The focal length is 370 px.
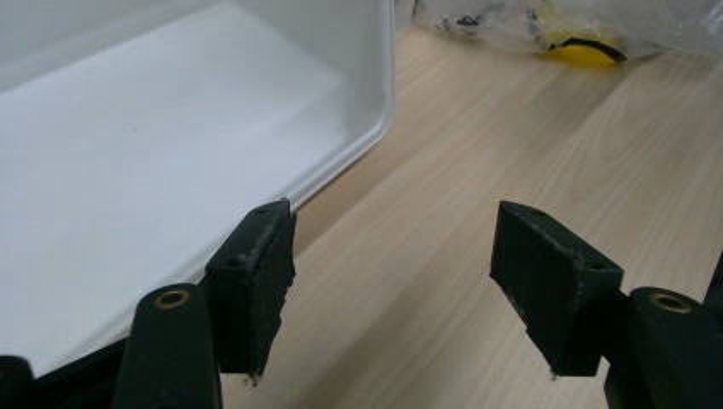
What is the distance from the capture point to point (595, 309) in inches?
2.74

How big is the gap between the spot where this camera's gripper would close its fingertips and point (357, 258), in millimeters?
65

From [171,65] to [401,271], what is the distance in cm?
19.2

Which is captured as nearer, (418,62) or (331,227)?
(331,227)

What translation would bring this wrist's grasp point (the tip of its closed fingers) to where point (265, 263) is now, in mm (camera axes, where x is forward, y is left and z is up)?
(-38, 29, -5)

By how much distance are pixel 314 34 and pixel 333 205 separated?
0.359 ft

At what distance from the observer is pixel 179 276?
164mm

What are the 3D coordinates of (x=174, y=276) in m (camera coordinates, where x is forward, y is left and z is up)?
(0.165, 0.084, -0.032)

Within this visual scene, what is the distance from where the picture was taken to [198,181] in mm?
190

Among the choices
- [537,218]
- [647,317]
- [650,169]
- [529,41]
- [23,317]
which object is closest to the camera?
[647,317]

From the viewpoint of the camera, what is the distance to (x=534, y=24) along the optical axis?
0.253 m

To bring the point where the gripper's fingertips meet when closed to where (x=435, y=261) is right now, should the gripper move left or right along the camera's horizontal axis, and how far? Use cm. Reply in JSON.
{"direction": "right", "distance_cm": 2.6}

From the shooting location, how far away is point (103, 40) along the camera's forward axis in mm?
240

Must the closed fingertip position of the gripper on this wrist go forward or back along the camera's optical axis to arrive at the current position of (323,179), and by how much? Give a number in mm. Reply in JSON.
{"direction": "forward", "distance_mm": 59}

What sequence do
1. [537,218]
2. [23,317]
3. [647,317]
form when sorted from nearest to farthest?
[647,317] < [537,218] < [23,317]

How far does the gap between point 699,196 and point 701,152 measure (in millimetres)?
36

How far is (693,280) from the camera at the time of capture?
0.179m

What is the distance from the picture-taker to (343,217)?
0.609 feet

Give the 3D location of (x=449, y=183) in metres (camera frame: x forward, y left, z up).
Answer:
(0.200, -0.047, 0.012)

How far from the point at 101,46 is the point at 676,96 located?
1.249ft

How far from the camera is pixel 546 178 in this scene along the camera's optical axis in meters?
0.205

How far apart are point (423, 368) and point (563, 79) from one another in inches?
8.35

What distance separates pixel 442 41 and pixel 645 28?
13.4 centimetres

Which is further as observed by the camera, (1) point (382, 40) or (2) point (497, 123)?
(2) point (497, 123)

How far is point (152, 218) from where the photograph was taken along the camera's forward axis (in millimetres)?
178

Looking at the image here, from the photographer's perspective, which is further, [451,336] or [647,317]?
[451,336]

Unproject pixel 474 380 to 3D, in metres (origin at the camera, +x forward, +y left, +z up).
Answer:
(0.151, -0.046, -0.072)
